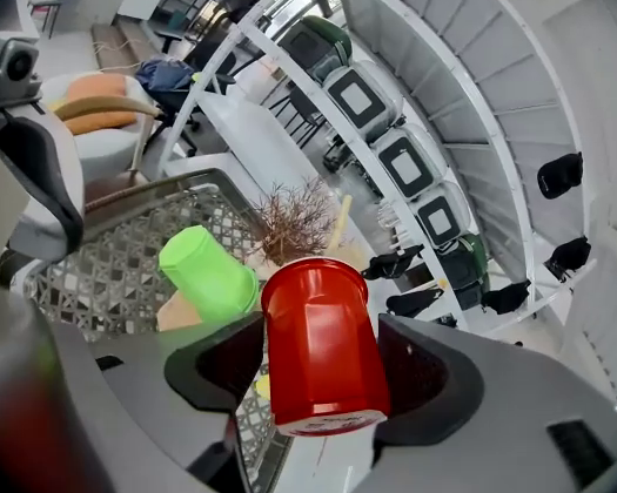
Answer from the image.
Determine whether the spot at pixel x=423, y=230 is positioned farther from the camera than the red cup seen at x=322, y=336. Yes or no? yes
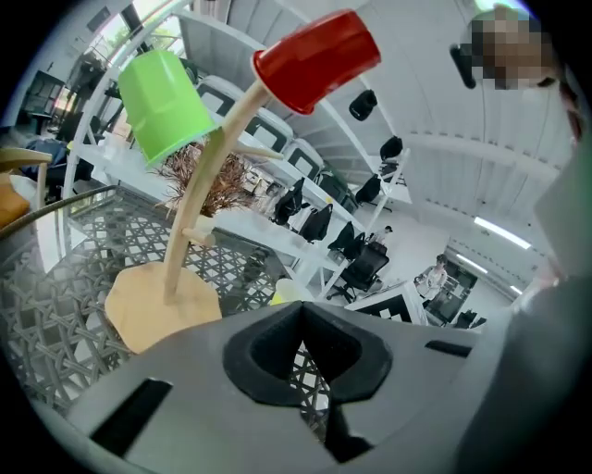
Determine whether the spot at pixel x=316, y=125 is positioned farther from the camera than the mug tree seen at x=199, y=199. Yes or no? yes
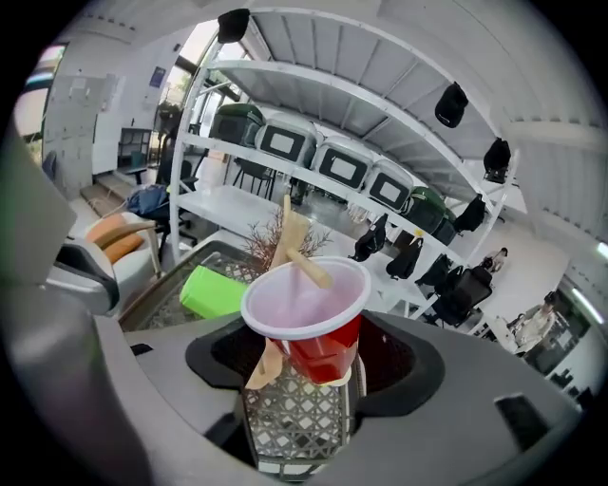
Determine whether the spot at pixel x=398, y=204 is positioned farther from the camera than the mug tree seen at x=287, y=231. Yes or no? yes
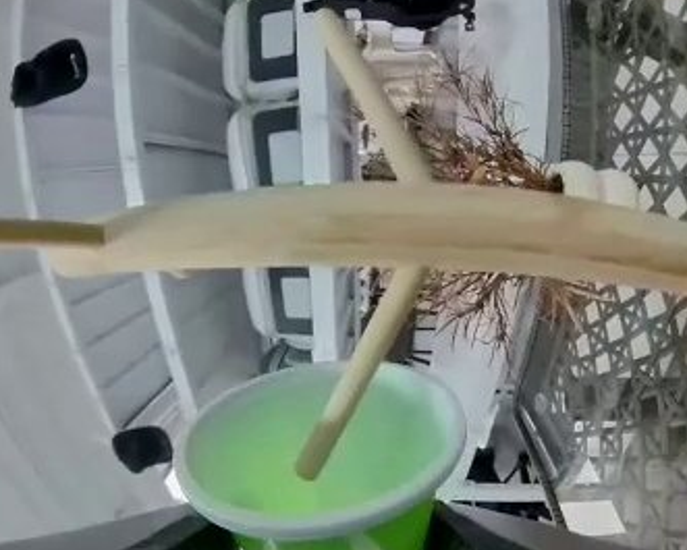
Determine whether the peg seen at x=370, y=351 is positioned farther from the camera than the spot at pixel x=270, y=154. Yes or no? no
